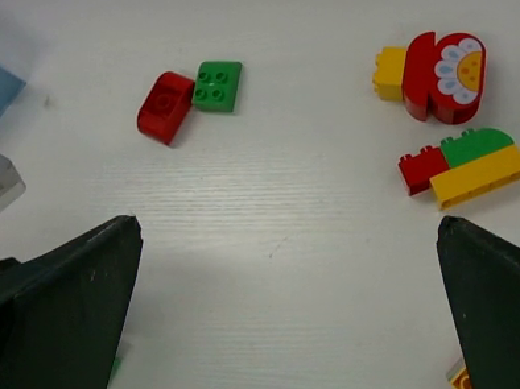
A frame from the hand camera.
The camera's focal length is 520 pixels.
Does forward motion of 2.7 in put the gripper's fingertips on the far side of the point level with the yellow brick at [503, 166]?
no
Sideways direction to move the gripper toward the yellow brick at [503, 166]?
right
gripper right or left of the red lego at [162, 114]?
right
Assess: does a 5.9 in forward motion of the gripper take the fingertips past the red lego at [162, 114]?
no
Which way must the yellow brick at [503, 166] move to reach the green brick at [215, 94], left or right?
left
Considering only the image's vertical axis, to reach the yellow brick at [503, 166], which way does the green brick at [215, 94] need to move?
down
